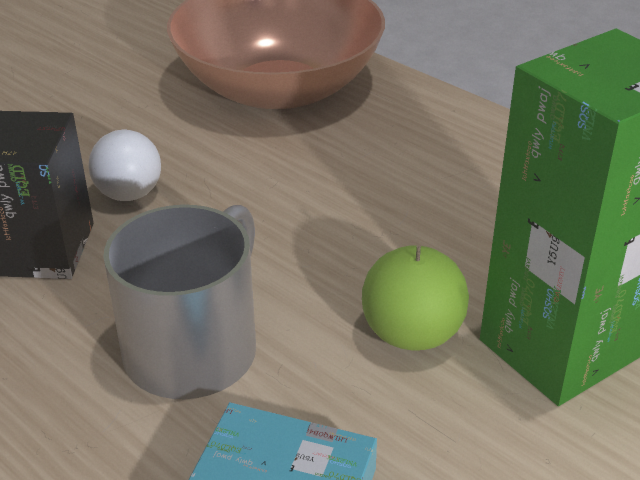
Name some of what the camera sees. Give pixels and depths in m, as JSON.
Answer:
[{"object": "bowl", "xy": [276, 47], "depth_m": 0.910}, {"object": "mug", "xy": [189, 323], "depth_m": 0.544}]

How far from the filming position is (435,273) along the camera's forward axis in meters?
0.579

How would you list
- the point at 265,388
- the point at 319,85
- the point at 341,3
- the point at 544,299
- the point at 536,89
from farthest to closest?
the point at 341,3, the point at 319,85, the point at 265,388, the point at 544,299, the point at 536,89

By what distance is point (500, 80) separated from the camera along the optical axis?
266.7 cm

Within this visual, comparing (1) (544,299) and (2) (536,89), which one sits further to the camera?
(1) (544,299)

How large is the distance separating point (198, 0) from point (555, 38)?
216.7 centimetres

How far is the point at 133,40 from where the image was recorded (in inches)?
37.12

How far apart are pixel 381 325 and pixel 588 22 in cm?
257.5

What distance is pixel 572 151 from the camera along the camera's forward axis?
486 millimetres

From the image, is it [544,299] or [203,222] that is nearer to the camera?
[544,299]

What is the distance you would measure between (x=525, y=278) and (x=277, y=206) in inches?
9.22

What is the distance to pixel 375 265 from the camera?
0.598 metres

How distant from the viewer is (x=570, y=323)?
1.758 ft

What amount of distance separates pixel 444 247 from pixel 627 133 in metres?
0.242

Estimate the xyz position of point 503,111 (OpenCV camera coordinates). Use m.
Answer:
(0.156, -0.109, 0.836)

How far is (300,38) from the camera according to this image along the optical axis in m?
0.910

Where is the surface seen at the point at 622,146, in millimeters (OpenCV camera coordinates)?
(144, -44, 466)

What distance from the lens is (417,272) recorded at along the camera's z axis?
57.8cm
